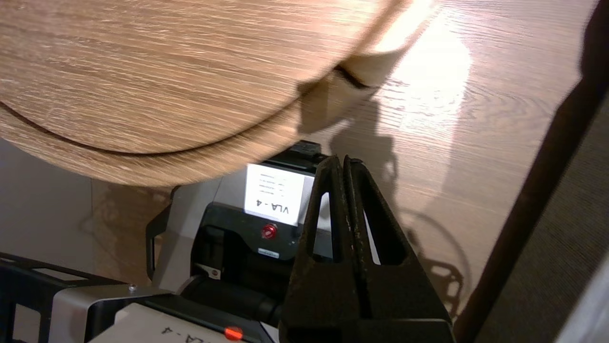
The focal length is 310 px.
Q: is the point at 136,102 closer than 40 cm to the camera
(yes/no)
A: yes
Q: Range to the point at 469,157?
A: 64.9 cm
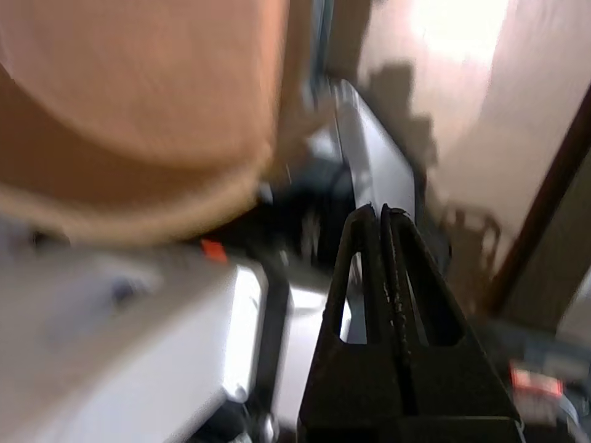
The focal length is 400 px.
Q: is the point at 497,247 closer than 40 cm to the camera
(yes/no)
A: no
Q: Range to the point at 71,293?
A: 31.5 cm
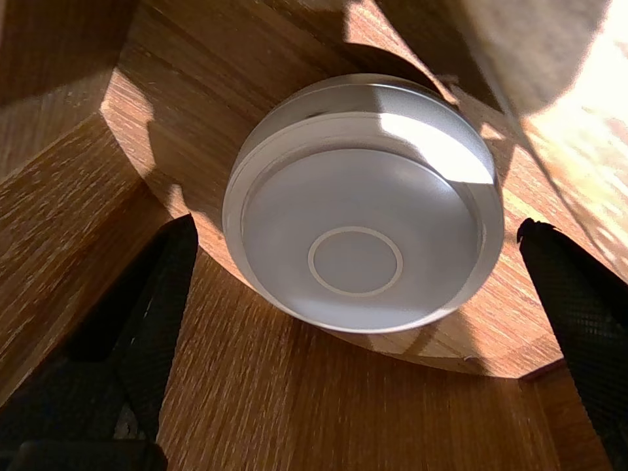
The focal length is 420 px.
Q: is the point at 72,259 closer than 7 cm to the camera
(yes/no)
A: no
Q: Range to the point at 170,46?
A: 15.6 cm
